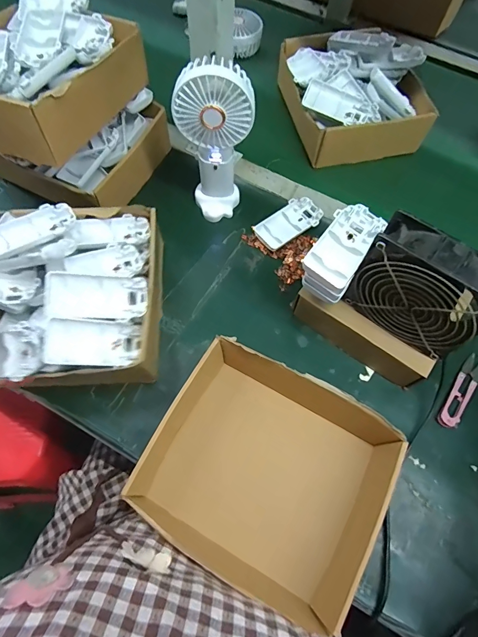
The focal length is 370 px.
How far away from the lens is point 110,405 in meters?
0.419

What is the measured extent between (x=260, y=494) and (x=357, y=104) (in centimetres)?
54.0

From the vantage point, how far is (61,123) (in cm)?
41.5

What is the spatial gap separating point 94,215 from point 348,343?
13.42 inches

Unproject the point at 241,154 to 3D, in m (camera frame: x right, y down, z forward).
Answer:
(0.003, -0.250, 0.569)

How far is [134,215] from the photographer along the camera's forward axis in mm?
451

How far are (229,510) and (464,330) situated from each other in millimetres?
296

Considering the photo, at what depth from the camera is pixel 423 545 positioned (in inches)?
14.79

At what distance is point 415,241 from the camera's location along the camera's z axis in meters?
0.328

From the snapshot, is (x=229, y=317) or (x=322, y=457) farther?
(x=229, y=317)

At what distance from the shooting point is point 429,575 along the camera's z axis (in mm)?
366

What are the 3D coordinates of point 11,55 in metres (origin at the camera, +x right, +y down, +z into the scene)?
(-0.245, -0.283, 0.400)

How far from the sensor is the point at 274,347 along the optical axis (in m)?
0.461

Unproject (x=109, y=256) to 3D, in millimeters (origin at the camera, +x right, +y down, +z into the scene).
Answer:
(-146, -70, 419)

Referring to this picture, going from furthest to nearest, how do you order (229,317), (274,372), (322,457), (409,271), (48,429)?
1. (48,429)
2. (229,317)
3. (322,457)
4. (274,372)
5. (409,271)

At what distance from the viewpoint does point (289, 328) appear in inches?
18.46

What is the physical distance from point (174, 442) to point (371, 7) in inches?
33.99

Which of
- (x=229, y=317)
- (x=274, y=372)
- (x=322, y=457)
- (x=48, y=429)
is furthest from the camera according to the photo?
(x=48, y=429)

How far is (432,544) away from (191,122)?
512mm

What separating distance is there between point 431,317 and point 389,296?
0.140 feet

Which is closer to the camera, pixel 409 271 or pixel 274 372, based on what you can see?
pixel 409 271

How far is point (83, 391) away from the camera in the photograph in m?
0.422

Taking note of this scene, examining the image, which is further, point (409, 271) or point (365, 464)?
point (365, 464)
